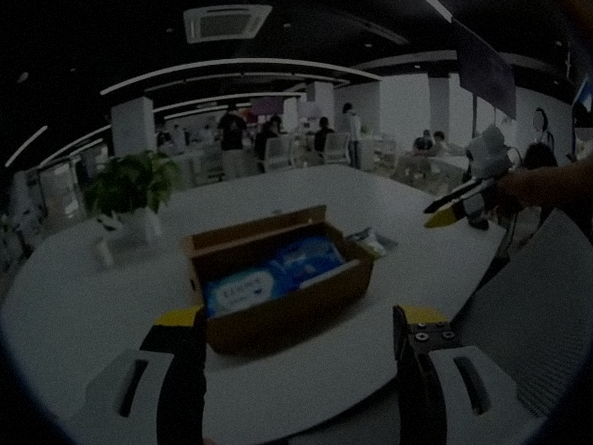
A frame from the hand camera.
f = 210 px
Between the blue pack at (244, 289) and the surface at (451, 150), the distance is 4.39 meters.
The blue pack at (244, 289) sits 0.34 meters from the camera.
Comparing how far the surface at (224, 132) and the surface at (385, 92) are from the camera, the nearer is the surface at (224, 132).
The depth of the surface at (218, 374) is 0.22 meters.
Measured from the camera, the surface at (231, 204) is 0.81 meters away.
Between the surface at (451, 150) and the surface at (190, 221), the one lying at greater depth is the surface at (451, 150).
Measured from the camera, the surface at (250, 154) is 2.97 meters away.
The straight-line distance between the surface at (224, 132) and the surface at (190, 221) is 2.34 meters.
